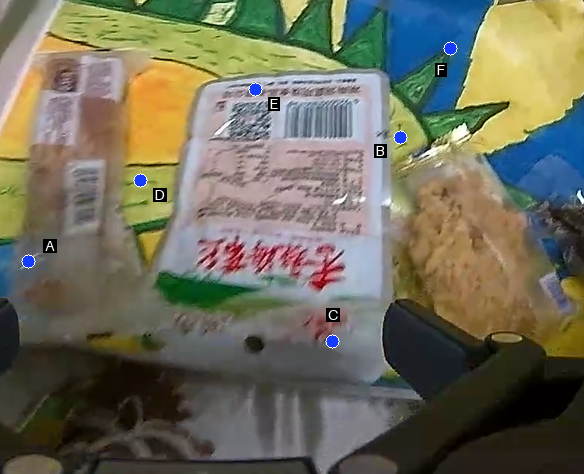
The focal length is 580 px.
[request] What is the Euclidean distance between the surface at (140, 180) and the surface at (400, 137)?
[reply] roughly 13.4 centimeters
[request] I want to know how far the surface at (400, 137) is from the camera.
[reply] roughly 29.1 centimeters
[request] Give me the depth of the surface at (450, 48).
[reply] roughly 32.8 centimeters
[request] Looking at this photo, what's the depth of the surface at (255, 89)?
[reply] roughly 27.4 centimeters
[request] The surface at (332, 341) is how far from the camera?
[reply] roughly 20.0 centimeters
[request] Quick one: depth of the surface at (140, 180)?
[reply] roughly 25.4 centimeters
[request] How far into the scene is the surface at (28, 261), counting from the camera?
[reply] roughly 18.5 centimeters
